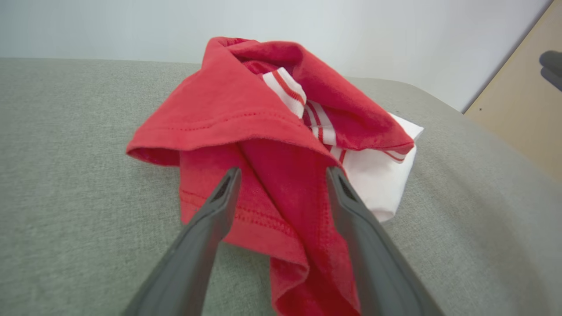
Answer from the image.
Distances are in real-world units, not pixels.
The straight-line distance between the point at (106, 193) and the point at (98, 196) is 0.005 metres.
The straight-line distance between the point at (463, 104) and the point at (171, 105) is 1.549 metres.
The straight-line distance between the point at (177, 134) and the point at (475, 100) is 1.620 metres.
